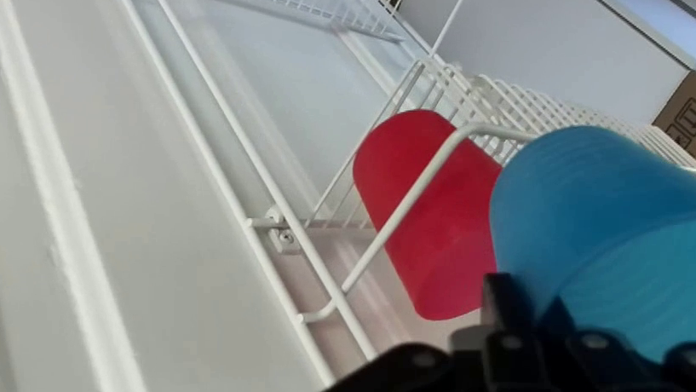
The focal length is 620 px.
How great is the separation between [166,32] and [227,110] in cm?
10.4

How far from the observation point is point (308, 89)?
51.9cm

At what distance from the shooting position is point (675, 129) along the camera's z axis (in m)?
1.01

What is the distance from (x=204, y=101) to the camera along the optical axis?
1.386ft

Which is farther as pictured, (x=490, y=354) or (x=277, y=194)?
(x=277, y=194)

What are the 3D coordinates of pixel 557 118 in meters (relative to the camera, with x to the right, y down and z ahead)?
(0.114, -0.042, 0.335)

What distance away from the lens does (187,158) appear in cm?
36.4

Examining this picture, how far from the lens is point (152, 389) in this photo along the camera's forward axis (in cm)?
23.9

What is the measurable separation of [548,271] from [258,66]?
0.40m

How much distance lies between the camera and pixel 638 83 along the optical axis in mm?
1074

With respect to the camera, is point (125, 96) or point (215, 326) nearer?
point (215, 326)

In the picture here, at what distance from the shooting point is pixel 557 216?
15.0cm

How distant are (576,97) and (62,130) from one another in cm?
103.7

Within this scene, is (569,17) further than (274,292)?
Yes

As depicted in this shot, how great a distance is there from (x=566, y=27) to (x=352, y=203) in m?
0.95

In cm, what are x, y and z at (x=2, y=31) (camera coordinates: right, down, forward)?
(-19.2, -9.1, 37.9)

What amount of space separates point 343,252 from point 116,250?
0.437 feet

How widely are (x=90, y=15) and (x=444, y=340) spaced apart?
12.22 inches

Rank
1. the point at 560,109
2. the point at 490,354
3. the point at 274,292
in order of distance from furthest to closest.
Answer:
1. the point at 560,109
2. the point at 274,292
3. the point at 490,354

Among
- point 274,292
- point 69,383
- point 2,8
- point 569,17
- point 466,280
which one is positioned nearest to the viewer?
point 69,383

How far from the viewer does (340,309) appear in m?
0.28

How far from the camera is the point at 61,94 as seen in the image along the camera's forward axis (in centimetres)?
35.8

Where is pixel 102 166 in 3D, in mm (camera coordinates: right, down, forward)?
(-121, -14, 327)
